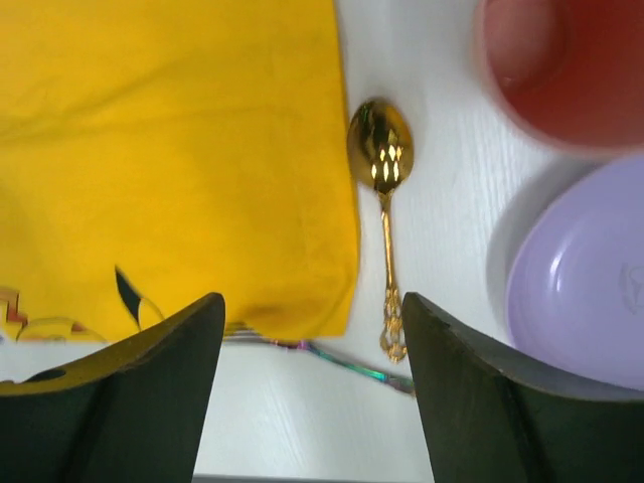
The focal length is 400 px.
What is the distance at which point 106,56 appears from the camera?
0.274 metres

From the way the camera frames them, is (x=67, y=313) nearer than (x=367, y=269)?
No

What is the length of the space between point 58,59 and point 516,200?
33.7 cm

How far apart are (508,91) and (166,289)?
300mm

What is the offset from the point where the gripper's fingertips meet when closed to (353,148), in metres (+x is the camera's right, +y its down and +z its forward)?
(0.024, -0.081, 0.101)

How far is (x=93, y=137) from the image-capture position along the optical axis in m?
0.300

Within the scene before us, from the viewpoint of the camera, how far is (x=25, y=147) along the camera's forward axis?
1.034 feet

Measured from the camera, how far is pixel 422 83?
244mm

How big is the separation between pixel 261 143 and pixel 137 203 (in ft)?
0.389

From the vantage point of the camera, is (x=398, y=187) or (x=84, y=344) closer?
(x=398, y=187)

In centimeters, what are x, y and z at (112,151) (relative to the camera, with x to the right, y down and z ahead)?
(-16.2, -7.2, 30.1)

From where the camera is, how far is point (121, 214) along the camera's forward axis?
12.67 inches

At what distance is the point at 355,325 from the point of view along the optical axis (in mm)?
320

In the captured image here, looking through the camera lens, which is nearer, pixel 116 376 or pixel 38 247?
pixel 116 376

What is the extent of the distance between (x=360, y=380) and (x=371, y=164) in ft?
0.630

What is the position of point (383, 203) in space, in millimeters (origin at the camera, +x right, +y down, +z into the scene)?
(43, -29, 276)

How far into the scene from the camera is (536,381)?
0.071 metres

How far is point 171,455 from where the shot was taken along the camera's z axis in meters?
0.095

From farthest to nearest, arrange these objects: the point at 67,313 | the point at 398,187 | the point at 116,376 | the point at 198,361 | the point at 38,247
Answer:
the point at 67,313 → the point at 38,247 → the point at 398,187 → the point at 198,361 → the point at 116,376

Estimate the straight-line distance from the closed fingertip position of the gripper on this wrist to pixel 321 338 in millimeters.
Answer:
192

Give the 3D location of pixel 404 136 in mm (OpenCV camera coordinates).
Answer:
(50, -66, 240)

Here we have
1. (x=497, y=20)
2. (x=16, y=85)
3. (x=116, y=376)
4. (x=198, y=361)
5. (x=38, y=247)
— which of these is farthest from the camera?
(x=38, y=247)

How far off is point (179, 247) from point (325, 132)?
0.153 metres

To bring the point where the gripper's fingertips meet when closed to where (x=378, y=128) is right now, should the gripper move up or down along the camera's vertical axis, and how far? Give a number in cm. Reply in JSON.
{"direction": "up", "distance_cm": 9.0}

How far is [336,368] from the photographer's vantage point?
341mm

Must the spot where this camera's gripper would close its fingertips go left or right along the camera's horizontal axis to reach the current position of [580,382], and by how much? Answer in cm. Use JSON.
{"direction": "right", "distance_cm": 5.0}

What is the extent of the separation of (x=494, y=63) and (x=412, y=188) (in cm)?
8.9
